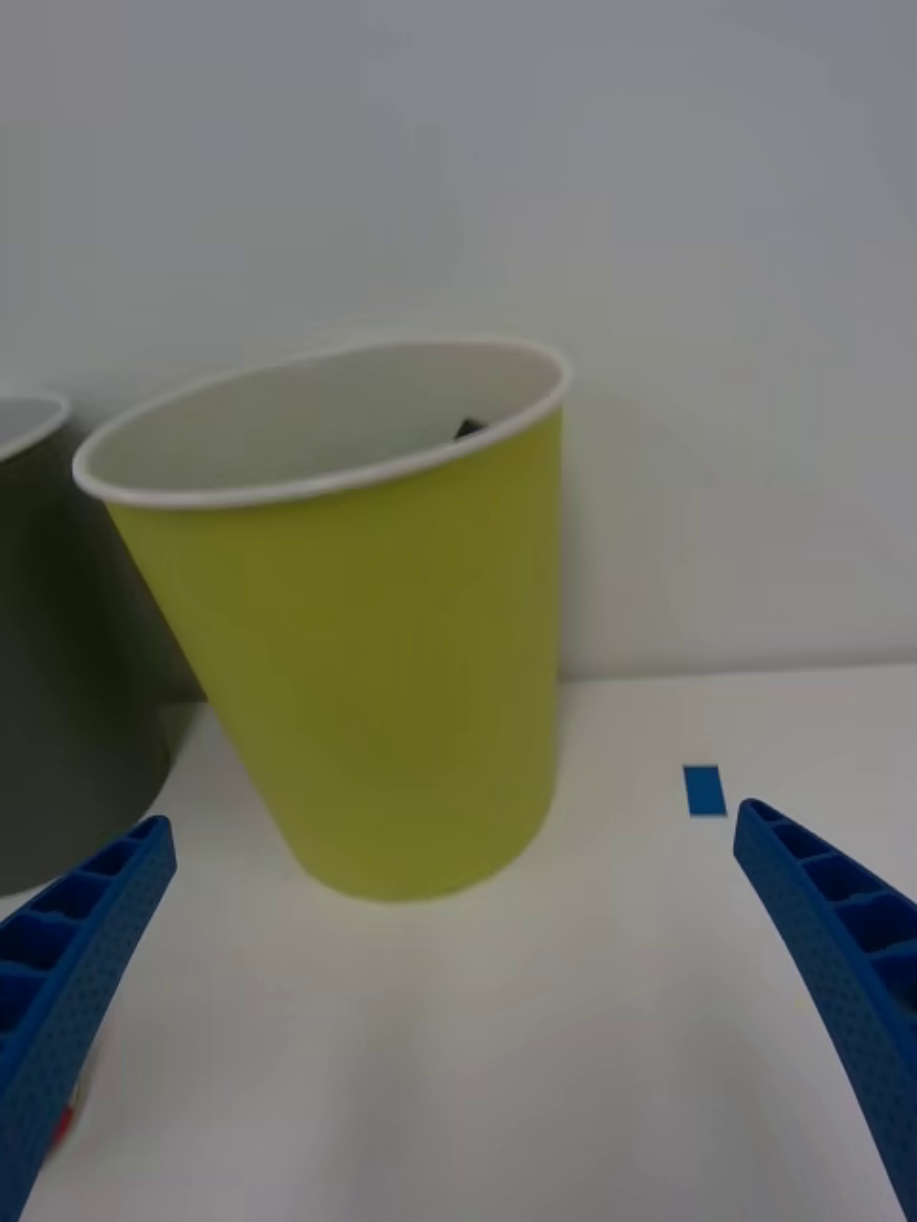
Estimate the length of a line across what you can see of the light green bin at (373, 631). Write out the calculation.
Physical size ≈ 27.1 cm
Edges: (321, 354), (321, 881)
Size in the image = 881 - 354 = 527 px
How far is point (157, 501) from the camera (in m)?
0.24
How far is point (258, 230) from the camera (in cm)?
37.0
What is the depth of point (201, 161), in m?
0.36
